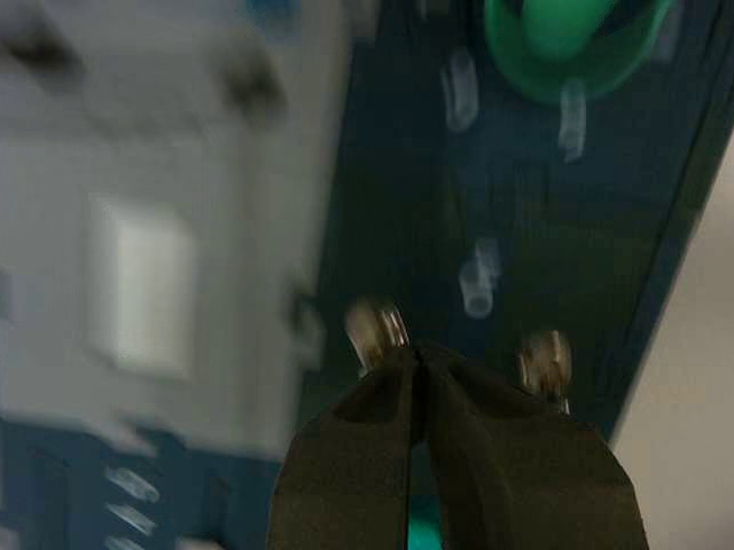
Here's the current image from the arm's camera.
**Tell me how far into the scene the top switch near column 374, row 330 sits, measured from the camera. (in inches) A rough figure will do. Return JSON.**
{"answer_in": 6}

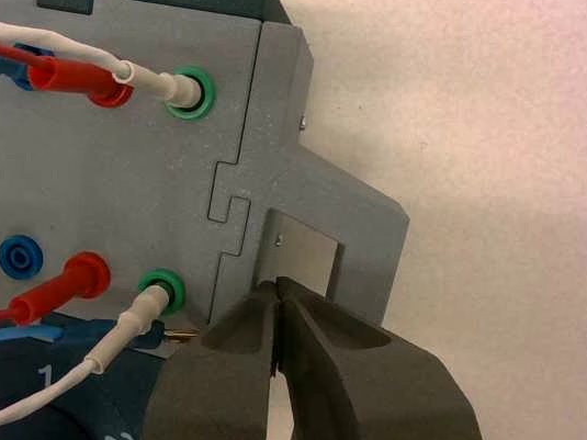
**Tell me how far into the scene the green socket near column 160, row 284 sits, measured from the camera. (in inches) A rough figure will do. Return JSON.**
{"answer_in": 5}

